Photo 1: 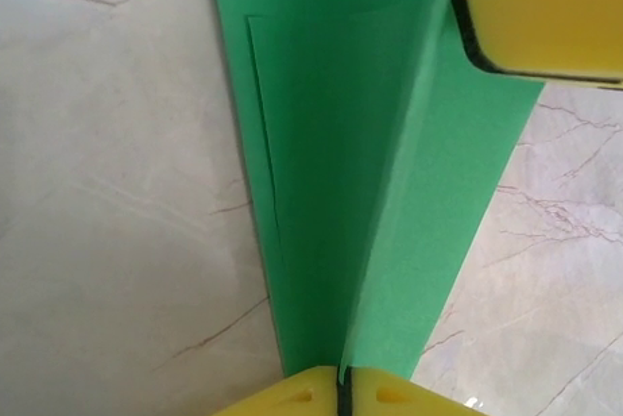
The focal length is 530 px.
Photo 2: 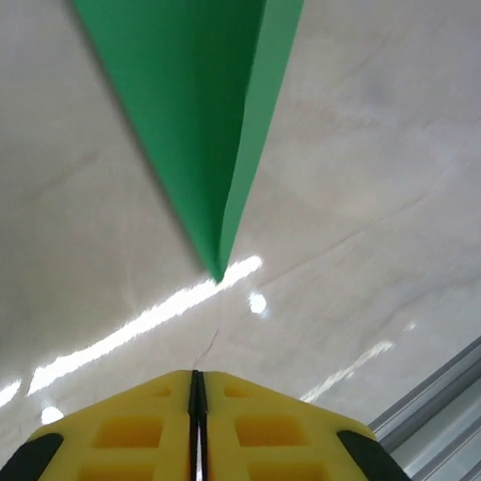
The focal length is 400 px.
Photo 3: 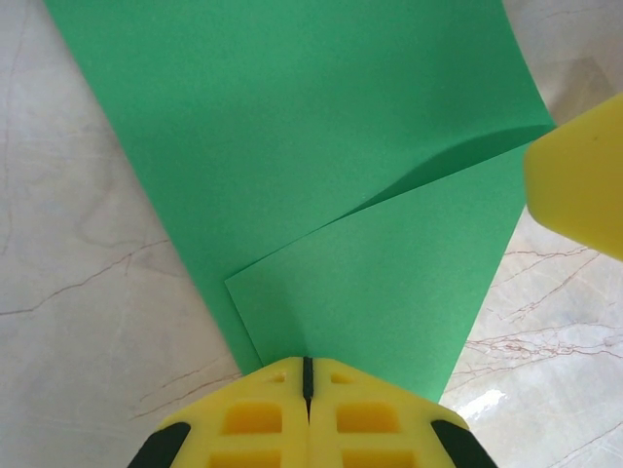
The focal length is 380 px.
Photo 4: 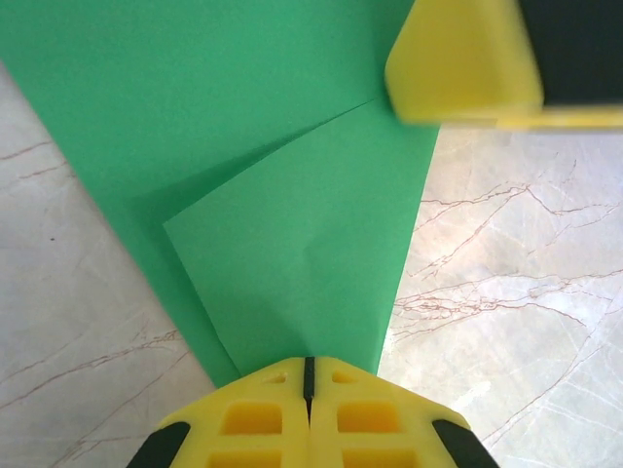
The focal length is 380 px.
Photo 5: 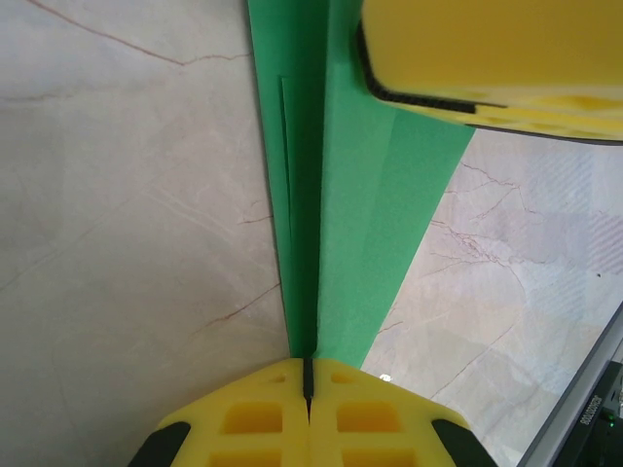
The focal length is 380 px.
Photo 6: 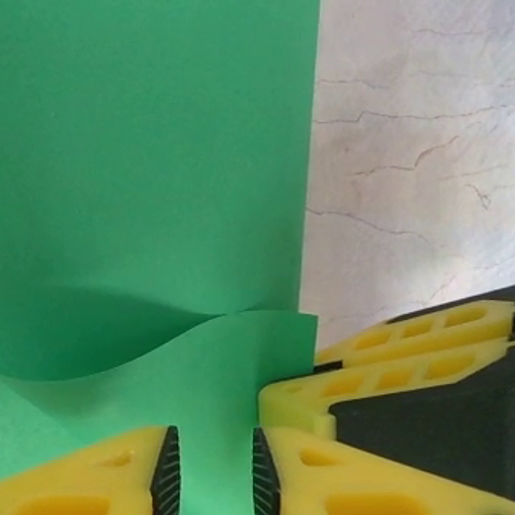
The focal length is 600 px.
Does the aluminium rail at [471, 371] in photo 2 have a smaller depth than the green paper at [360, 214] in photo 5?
Nope

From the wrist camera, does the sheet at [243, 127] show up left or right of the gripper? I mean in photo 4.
Left

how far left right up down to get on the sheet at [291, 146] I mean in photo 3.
Left 0.004 m; up 0.053 m

